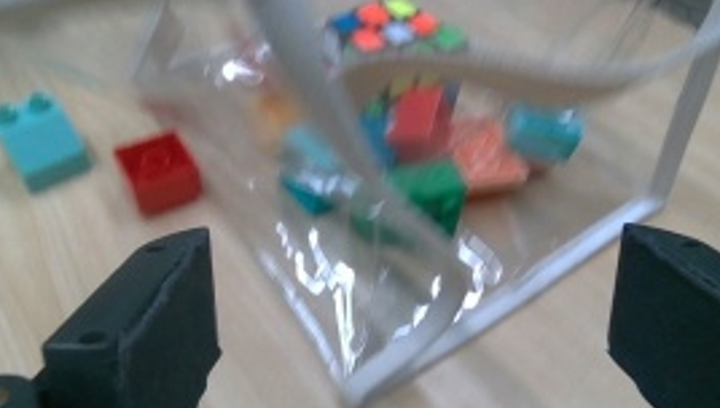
farther from lens, the spot at pixel (167, 191) or the spot at pixel (245, 339) = spot at pixel (167, 191)
the spot at pixel (498, 275) z-depth (inches) = 10.5
camera distance the spot at pixel (479, 17) minus the spot at pixel (487, 285) (inches) = 7.0
depth reading for the spot at pixel (444, 202) (inches) = 10.3
the spot at pixel (487, 285) to the spot at pixel (444, 202) straight line (inches) = 1.7
d(the spot at pixel (498, 275), the spot at pixel (479, 17)) (inches) = 9.6
line length the spot at pixel (245, 339) to the spot at pixel (562, 358) (inches) = 5.1
viewer distance to the spot at pixel (562, 358) (inches) = 9.4
